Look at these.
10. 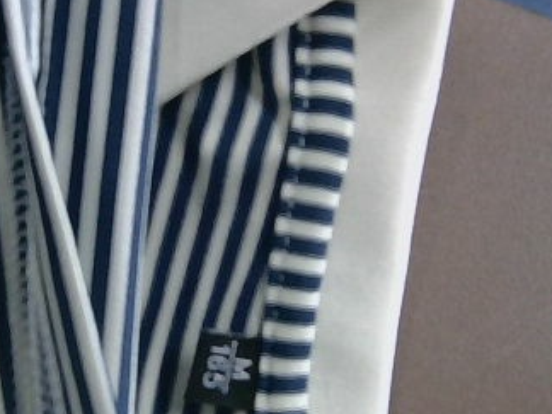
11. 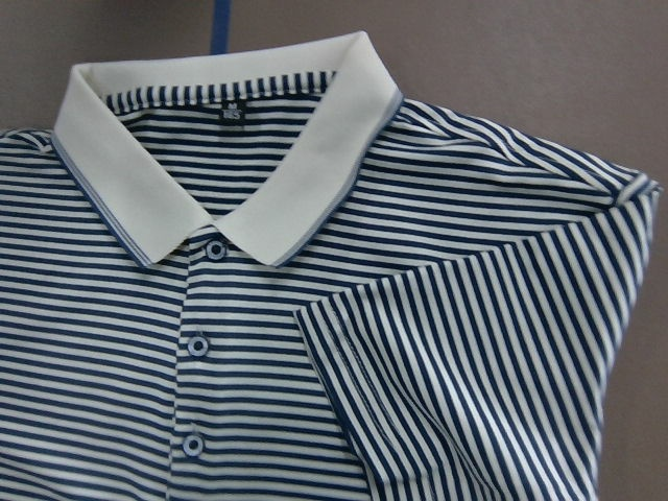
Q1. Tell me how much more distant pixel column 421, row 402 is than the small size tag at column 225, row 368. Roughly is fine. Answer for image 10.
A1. 1 in

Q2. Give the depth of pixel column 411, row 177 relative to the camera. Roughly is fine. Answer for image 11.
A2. 10 in

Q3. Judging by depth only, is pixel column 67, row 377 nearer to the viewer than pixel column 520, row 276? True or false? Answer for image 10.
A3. true

